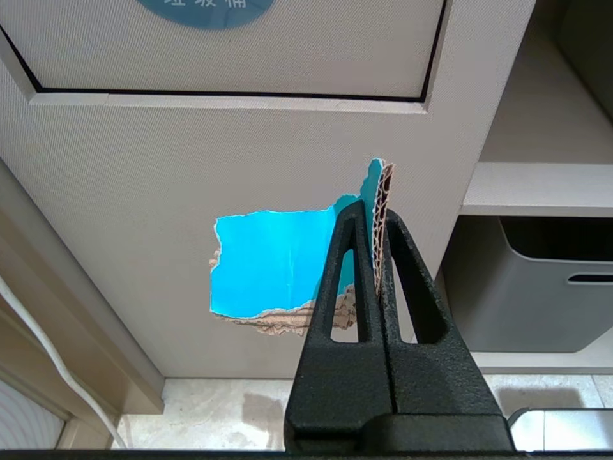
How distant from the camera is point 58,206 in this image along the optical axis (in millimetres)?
409

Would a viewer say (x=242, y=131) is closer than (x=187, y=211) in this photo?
Yes

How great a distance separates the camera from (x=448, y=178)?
360 millimetres

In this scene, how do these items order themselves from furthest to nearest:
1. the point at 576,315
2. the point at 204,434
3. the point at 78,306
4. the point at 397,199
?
the point at 204,434 → the point at 576,315 → the point at 78,306 → the point at 397,199

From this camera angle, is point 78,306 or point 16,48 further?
point 78,306

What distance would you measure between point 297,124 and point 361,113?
0.164ft

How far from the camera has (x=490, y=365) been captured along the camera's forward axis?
2.306ft

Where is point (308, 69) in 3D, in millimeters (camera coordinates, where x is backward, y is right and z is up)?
(-306, 1, 117)

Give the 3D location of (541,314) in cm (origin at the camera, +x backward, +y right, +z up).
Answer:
(-58.2, 34.3, -12.3)

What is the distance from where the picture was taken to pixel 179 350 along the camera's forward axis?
652 millimetres

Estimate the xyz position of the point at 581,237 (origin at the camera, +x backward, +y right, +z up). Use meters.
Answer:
(-0.676, 0.469, -0.012)

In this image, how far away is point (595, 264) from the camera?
0.483m

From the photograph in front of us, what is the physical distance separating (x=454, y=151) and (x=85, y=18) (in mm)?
282

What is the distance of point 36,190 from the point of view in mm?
392

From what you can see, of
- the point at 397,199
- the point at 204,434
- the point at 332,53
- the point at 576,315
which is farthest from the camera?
the point at 204,434

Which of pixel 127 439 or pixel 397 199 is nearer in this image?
pixel 397 199

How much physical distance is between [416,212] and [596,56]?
0.358 meters

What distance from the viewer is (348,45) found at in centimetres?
28.9

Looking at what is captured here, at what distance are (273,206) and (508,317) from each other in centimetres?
41.5

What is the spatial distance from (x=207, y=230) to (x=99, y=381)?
0.347 meters

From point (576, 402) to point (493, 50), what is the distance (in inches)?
27.11

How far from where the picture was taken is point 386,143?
33.4cm

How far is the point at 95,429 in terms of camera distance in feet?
2.071
